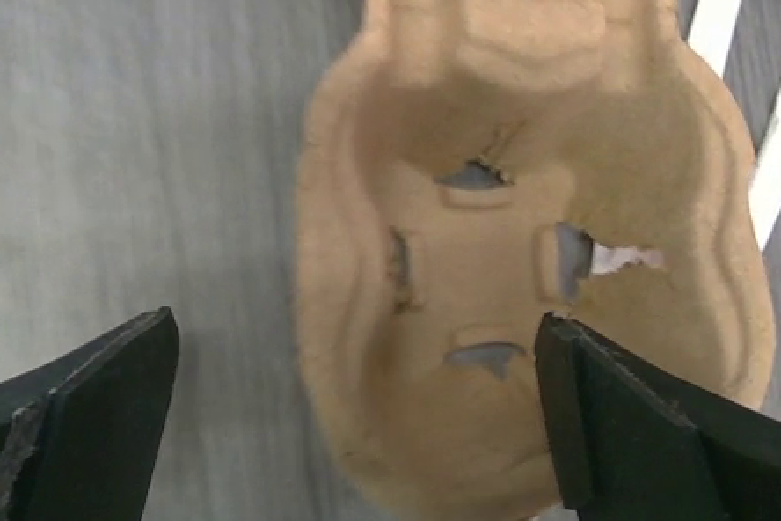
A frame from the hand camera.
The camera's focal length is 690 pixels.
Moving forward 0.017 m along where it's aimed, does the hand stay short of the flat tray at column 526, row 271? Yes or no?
Yes

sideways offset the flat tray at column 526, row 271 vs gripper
4.4 cm to the right

